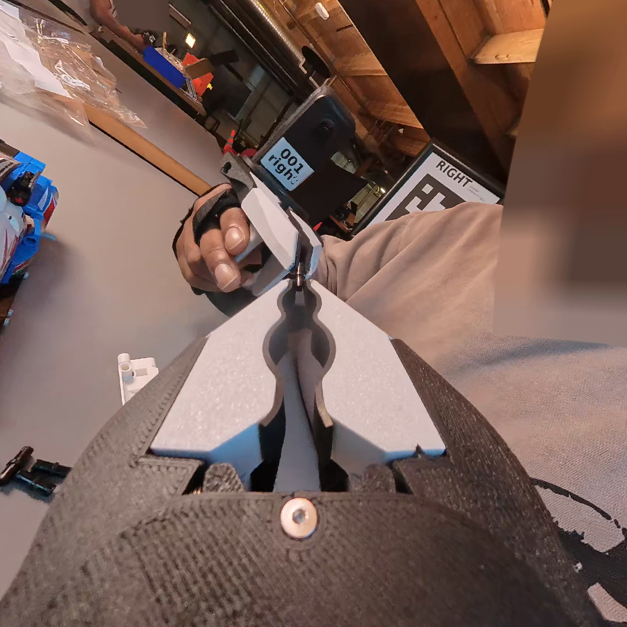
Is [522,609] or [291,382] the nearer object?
[522,609]

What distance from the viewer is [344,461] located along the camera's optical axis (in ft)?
0.239

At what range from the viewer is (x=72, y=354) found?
0.183 m

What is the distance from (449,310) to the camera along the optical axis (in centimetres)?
29.7

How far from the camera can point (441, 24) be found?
3.312m

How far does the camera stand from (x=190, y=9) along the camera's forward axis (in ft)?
15.124

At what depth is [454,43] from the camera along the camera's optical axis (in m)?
3.456

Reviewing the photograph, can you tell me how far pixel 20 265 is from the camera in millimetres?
178

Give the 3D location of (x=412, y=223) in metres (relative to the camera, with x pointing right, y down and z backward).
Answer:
(0.126, -0.117, -0.397)

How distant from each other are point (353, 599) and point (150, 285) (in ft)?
1.006

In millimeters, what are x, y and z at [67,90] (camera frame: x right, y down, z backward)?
(-352, -319, -413)

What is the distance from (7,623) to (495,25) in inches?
198.43

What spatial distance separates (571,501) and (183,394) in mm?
232

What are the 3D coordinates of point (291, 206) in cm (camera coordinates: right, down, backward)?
(-1.9, -8.8, -24.6)

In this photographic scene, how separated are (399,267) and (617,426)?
222 millimetres

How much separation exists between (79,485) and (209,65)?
11.010 feet

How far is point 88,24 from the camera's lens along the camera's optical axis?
1.880m

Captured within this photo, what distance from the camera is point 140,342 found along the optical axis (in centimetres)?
22.9

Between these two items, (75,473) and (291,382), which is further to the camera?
(291,382)

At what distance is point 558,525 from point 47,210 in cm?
37.9
